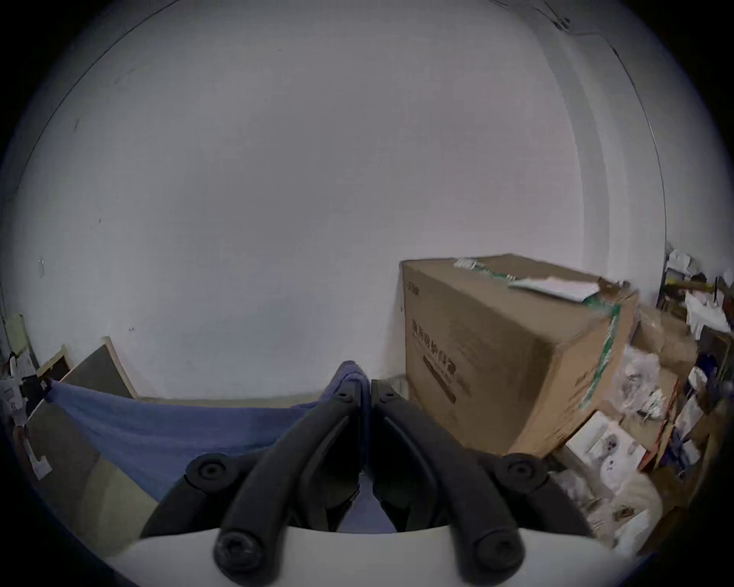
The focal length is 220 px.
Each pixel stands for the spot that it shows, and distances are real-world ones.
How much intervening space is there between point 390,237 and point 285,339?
0.524 m

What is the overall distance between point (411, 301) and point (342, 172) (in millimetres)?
484

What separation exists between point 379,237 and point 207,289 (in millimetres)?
640

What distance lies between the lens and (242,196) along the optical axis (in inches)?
22.97

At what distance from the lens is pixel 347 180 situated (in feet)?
2.088

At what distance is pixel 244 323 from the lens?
703 mm

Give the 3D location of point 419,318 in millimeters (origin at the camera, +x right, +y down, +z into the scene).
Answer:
(163, 78, 659)

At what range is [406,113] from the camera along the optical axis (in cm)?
58.8

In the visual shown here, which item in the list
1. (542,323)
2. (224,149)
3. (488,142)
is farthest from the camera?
(488,142)

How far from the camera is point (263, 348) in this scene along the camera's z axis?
0.742 meters

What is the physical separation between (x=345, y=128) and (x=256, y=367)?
931 mm

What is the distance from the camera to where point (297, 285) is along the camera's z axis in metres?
0.704

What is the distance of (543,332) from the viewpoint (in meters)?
0.217

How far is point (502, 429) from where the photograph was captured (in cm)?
28.3

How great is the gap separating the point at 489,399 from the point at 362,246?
570 mm

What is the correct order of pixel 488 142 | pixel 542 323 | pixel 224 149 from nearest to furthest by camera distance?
1. pixel 542 323
2. pixel 224 149
3. pixel 488 142

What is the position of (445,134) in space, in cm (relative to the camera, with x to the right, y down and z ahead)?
(29.0, -59.1, 62.9)

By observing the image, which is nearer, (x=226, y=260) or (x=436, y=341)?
(x=436, y=341)

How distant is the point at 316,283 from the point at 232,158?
1.736 feet

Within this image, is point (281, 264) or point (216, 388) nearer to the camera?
point (281, 264)

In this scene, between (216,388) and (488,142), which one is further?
(216,388)

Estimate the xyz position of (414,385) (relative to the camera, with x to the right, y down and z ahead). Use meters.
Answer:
(0.183, 0.355, 0.783)

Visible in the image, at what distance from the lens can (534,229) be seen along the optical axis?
80.0 centimetres
